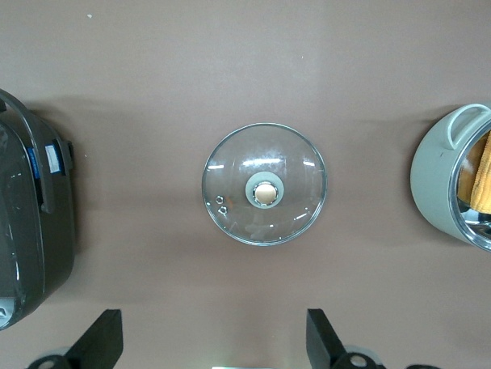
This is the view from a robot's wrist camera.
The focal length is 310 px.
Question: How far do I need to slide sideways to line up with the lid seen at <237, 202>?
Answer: Close to 1.5 centimeters to the right.

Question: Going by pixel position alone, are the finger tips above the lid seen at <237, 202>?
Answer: No.

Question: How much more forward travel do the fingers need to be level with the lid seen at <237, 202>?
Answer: 44.5 centimeters forward.

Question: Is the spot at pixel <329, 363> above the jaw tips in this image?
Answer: No.

